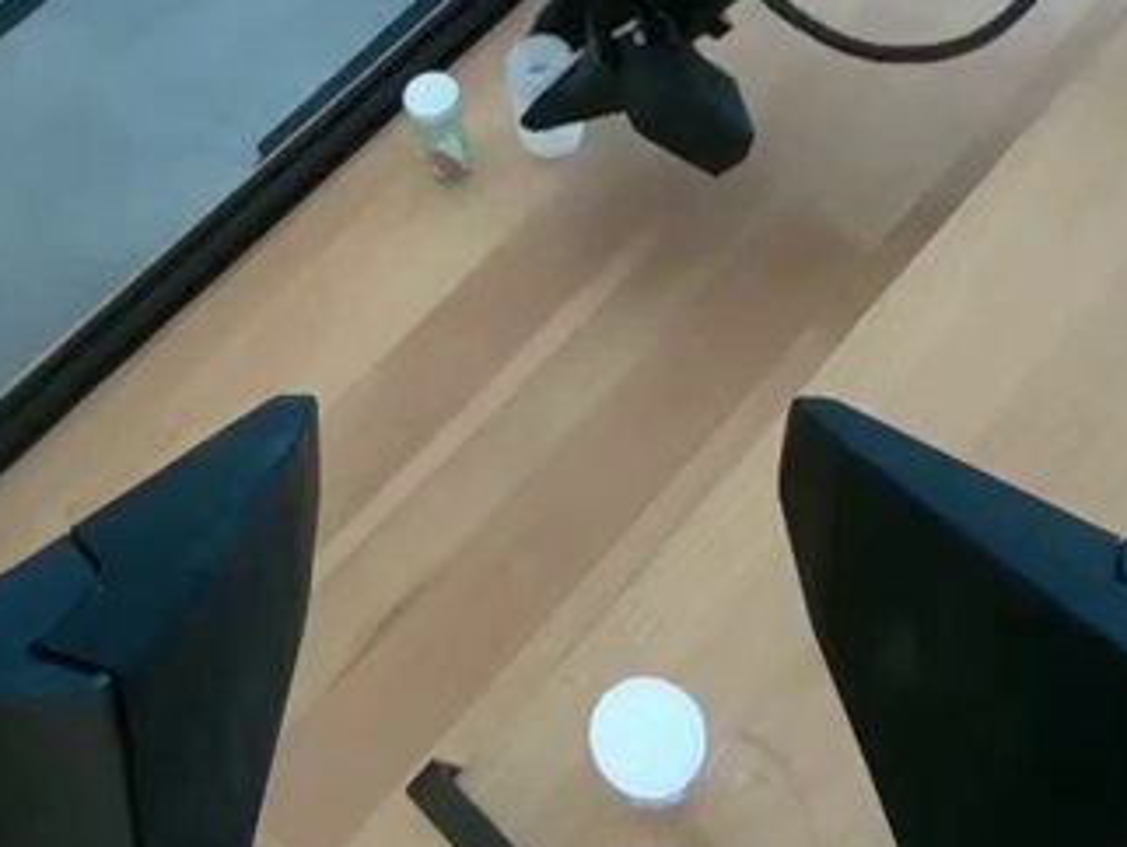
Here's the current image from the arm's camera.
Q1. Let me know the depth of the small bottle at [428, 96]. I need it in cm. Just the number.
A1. 54.6

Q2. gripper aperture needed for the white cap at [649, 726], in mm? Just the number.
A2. 26

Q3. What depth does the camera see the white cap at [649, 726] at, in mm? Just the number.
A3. 257

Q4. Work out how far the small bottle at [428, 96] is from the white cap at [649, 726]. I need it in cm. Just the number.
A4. 34.8

